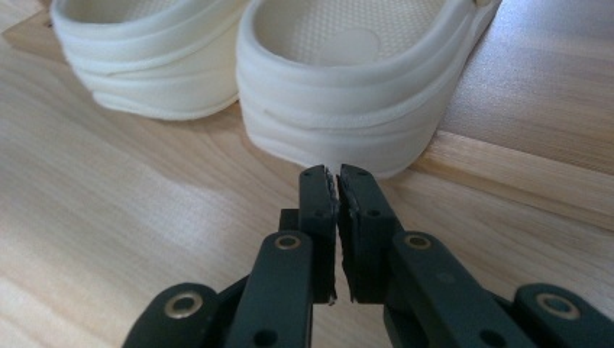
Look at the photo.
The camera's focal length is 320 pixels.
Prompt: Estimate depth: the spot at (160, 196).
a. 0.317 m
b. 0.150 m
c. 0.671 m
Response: b

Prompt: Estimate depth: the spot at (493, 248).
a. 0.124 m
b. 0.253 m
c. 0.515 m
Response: a

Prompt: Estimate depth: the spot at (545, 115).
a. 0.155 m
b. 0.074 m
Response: a

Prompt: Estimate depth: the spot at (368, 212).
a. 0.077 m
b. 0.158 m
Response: a

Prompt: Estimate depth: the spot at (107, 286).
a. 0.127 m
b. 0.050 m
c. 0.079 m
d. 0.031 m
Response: a

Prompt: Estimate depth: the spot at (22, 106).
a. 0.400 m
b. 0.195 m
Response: b

